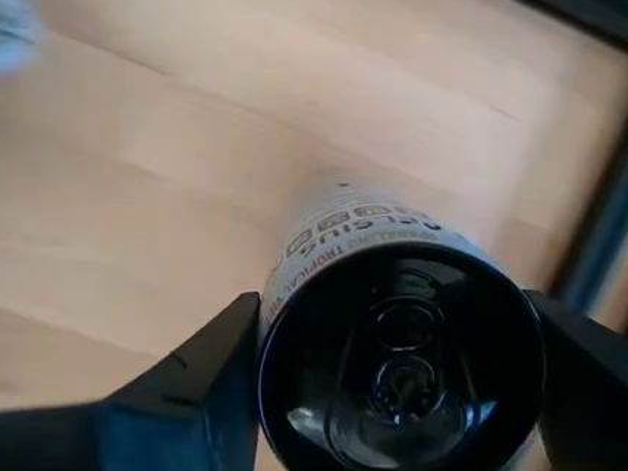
* **far object the spot at pixel [373, 308] vs the spot at pixel [430, 69]:** the spot at pixel [430, 69]
* **3D dist the spot at pixel [572, 298] to the spot at pixel [430, 69]:** 14.3 cm
* **distance from camera to the spot at pixel [572, 298]:** 24.8 cm
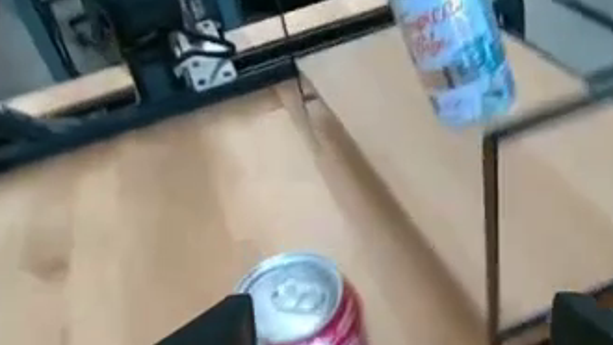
* **far object the spot at pixel [608, 78] vs the spot at pixel [329, 266]:** the spot at pixel [608, 78]
* **3D dist the spot at pixel [73, 167] to the spot at pixel [75, 162]:** 0.9 cm
* **distance from camera to the spot at pixel [264, 56]:** 76.2 cm
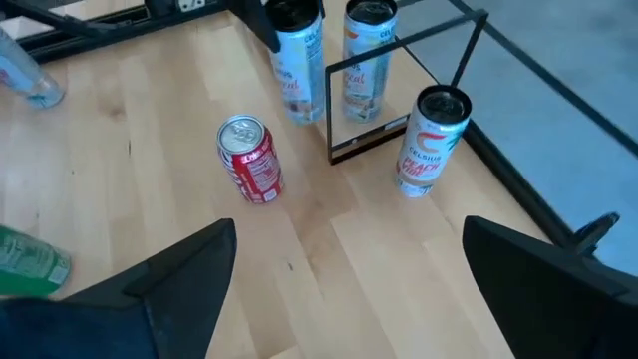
* **far object the spot at pixel [547, 44] vs the spot at pixel [269, 302]:** the spot at pixel [547, 44]
* **3D dist the spot at pixel [483, 67] to the spot at pixel [548, 196]:** 79.4 cm
* **distance from camera to the spot at pixel [548, 196]:** 133.3 cm
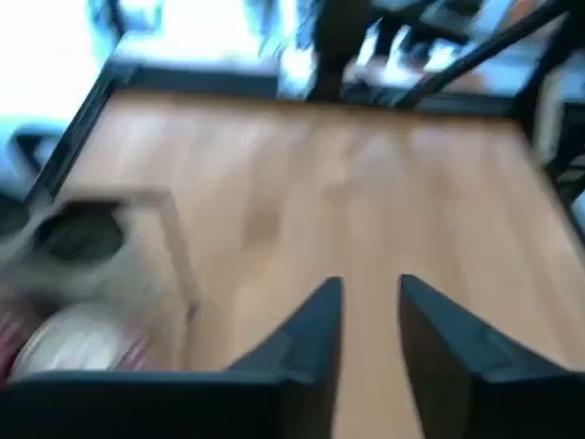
* **far object the spot at pixel [482, 306] vs the spot at pixel [50, 344]:** the spot at pixel [482, 306]
* **3D dist the spot at pixel [183, 350] to the spot at pixel [524, 377]:** 40.3 cm
* **distance from camera to the spot at pixel [417, 365]:** 8.4 cm
